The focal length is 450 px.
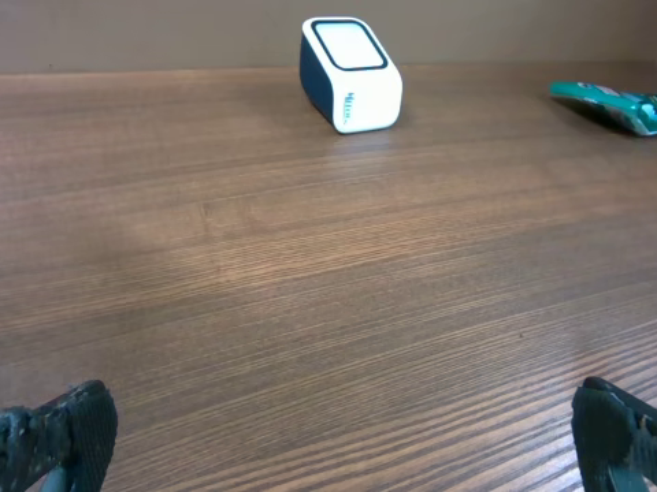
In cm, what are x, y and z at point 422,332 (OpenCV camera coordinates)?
(6.6, 6.1, 30.7)

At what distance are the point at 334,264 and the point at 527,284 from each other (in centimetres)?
15.8

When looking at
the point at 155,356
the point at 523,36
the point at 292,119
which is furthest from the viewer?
the point at 523,36

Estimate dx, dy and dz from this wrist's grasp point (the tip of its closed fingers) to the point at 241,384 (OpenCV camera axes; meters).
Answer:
(-0.054, 0.048, 0.170)

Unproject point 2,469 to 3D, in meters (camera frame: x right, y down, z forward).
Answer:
(-0.047, 0.032, 0.065)

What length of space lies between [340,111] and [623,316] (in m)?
0.330

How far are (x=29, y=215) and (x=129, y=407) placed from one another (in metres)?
0.197

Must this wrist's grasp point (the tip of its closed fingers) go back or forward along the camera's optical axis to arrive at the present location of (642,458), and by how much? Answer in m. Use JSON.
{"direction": "back", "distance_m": 0.025}

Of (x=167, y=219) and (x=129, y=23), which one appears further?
(x=129, y=23)

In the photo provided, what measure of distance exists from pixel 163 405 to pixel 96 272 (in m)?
0.119

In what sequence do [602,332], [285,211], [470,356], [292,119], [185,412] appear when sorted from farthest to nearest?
[292,119] > [285,211] > [602,332] > [470,356] > [185,412]

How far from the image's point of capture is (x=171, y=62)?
571mm

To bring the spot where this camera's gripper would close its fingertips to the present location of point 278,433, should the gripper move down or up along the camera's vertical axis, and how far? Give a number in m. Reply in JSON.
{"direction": "down", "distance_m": 0.070}

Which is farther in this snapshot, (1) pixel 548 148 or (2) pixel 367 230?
(1) pixel 548 148

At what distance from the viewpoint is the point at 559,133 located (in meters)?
0.570

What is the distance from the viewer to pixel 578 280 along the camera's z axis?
0.364m

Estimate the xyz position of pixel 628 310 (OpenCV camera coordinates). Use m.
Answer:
(0.242, 0.052, 0.344)

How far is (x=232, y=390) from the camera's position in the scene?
0.261m

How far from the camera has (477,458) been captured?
0.246 meters

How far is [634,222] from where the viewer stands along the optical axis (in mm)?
439

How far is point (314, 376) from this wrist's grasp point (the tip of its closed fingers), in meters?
0.185

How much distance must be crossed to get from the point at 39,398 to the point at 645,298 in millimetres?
439

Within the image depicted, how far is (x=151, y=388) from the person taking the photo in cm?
25.7

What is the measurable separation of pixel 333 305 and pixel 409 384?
0.252 feet

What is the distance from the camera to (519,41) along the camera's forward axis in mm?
738

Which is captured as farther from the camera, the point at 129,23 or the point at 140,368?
the point at 129,23

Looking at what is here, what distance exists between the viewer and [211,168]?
424 millimetres
